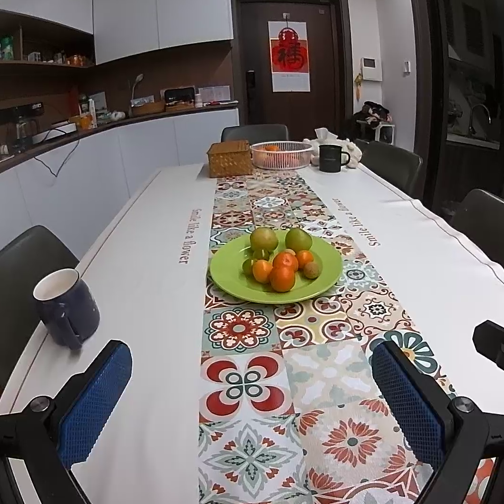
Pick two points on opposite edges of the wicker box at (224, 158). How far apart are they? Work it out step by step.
Actual size ≈ 15.3 cm
Edges: (209, 160), (251, 156)
Size in pixels = sqrt((251 - 209)^2 + (160 - 156)^2) = 42 px
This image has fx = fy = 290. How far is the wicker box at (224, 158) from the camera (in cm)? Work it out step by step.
Depth = focal length * actual size / size in pixels = 290 * 15.3 / 42 = 105.6 cm
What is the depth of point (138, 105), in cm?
194.2
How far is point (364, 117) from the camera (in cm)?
205.3
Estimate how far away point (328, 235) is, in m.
0.599
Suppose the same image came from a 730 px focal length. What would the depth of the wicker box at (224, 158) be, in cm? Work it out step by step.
Depth = focal length * actual size / size in pixels = 730 * 15.3 / 42 = 265.9 cm
